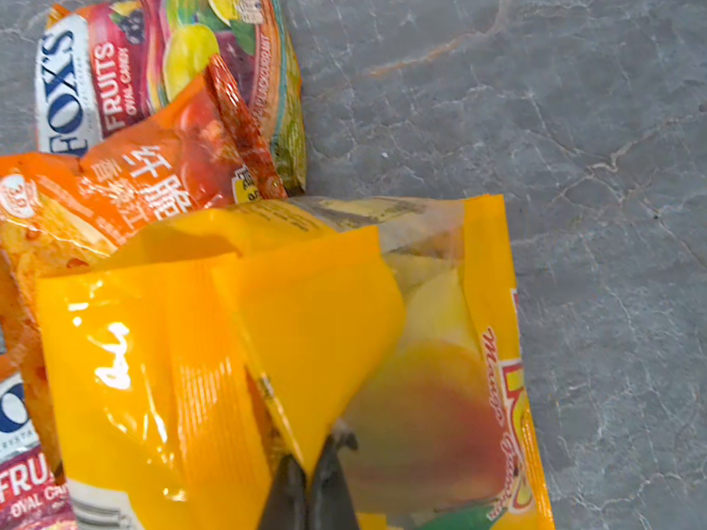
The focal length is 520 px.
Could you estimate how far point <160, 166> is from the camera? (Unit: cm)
21.0
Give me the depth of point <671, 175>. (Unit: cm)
27.8
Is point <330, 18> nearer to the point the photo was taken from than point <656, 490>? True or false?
False.
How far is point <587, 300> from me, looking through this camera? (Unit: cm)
26.9
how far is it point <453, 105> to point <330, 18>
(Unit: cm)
8.8
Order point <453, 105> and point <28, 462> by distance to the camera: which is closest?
point <28, 462>
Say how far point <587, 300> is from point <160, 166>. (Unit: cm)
20.9
